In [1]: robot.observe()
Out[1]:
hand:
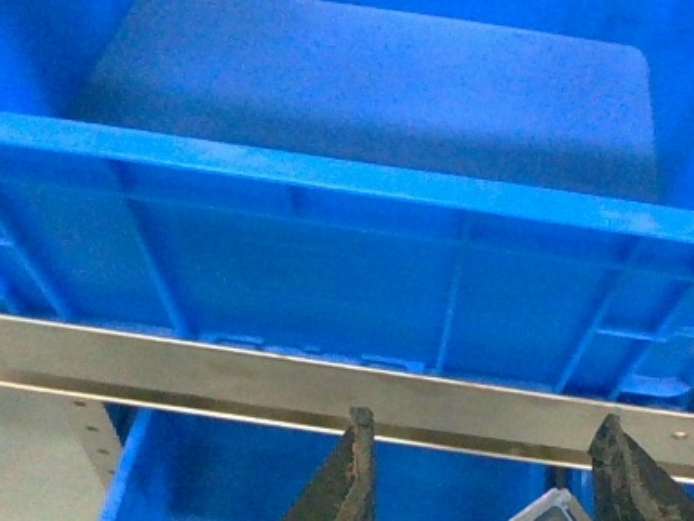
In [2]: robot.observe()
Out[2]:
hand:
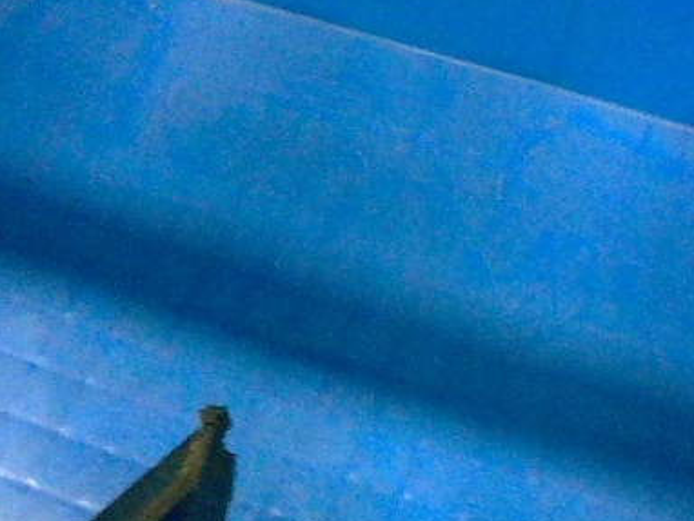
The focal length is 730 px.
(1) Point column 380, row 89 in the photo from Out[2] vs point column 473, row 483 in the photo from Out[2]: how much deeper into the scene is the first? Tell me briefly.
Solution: Looks like 6.7 cm.
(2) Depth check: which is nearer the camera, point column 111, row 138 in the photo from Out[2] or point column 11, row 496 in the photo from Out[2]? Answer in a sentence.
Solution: Pretty sure it's point column 11, row 496 in the photo from Out[2].
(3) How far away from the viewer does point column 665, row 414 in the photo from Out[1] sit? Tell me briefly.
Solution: Looks like 35.7 cm.
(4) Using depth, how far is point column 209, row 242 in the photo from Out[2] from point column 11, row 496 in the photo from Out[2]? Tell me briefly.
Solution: Somewhere around 11.9 cm.
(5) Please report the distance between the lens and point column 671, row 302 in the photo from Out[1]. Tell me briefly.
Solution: Close to 28.5 cm.
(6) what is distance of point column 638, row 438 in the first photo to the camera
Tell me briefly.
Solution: Roughly 38.0 cm from the viewpoint.
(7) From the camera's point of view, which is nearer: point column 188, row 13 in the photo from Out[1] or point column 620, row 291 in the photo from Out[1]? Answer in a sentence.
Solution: Point column 620, row 291 in the photo from Out[1] is closer to the camera.
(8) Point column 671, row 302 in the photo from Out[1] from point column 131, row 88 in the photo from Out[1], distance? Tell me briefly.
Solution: Best guess: 39.0 cm.
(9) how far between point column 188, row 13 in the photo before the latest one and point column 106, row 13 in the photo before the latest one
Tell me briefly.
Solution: Roughly 5.7 cm.
